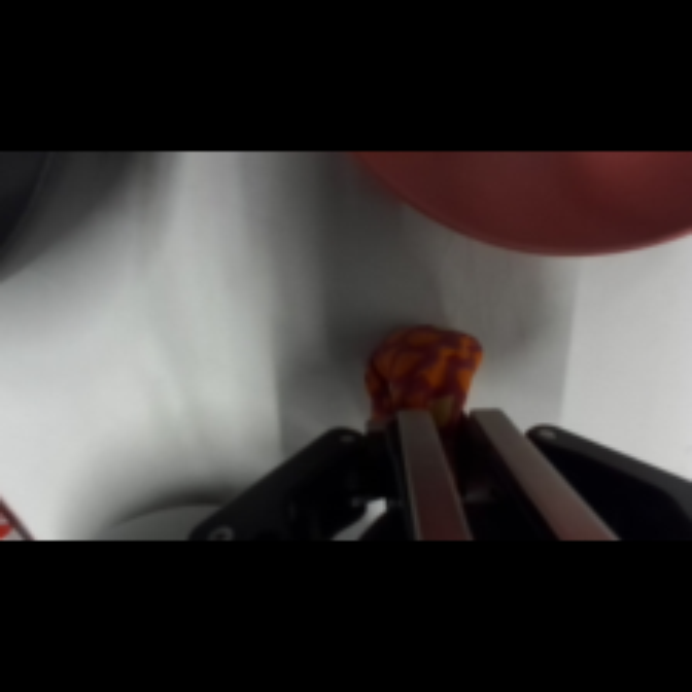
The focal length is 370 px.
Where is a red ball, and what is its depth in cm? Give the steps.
Location: (421, 372)
Edges: (366, 376), (471, 376)
Span in the image = 471 − 366 = 105 px
True span ≈ 4.0 cm
Distance from the camera = focal length × true span ÷ span in the image = 370 × 4.0 ÷ 105 = 14.1 cm
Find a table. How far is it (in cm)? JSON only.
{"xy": [233, 356], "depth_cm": 16.9}
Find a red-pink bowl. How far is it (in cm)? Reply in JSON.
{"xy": [542, 193], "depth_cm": 13.3}
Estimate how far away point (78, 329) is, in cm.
16.4
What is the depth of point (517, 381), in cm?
17.5
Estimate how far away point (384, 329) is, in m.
0.167
